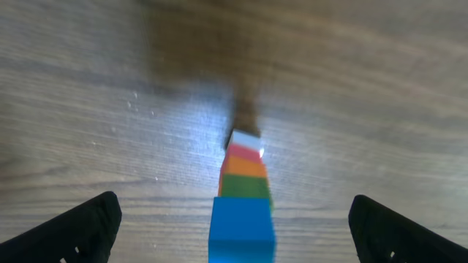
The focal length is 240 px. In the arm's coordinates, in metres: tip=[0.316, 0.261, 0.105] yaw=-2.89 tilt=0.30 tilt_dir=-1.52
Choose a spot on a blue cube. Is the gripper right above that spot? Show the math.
Blue cube: pixel (241, 241)
Where the gripper would land: (236, 127)
Gap right in the image: about 0.003 m
Gap up in the image: about -0.012 m
Image right, in the arm's axes = (cos(yaw), sin(yaw)) = (cos(-2.89), sin(-2.89)) = (-0.969, -0.249)
Image up, in the arm's axes = (-sin(yaw), cos(yaw)) = (0.249, -0.969)
Move = gap right * image right + gap up * image up = 0.003 * (-0.969, -0.249) + (-0.012) * (0.249, -0.969) = (-0.006, 0.011) m
Target = tip + move = (0.316, 0.261) + (-0.006, 0.011) = (0.310, 0.272) m
Length of the move = sqrt((-0.006)^2 + 0.011^2) = 0.013 m
Lined up (within 0.02 m)? 0.013 < 0.02, so yes
